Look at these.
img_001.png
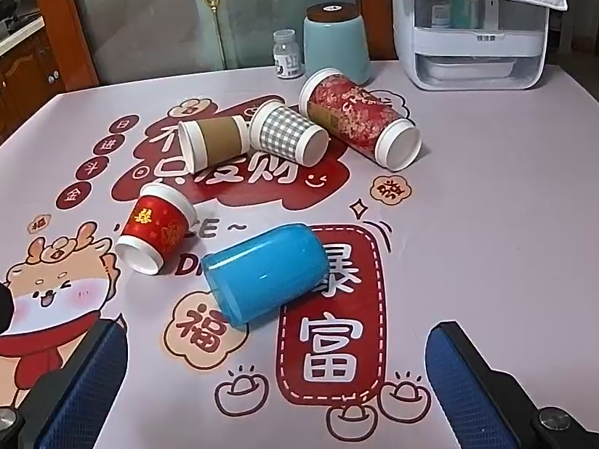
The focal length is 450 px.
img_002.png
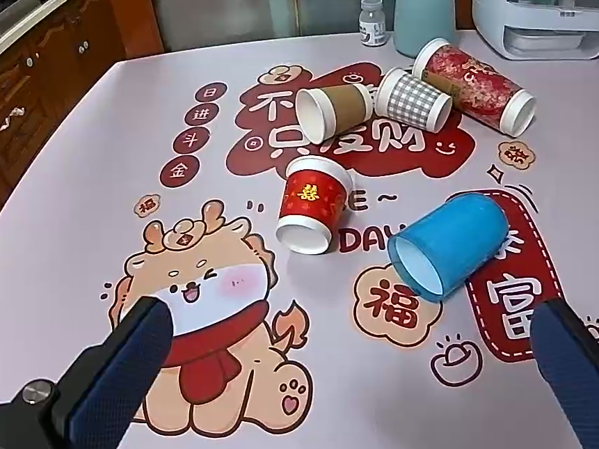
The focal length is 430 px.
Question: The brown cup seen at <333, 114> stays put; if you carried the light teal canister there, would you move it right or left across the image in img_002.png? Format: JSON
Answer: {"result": "left"}

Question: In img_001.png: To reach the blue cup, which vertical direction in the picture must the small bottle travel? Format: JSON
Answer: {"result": "down"}

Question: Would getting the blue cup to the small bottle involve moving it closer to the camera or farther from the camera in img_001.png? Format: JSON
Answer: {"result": "farther"}

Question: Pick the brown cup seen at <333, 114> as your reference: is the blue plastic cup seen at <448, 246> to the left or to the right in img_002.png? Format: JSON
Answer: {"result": "right"}

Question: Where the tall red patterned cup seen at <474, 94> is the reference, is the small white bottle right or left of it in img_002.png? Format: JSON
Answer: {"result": "left"}

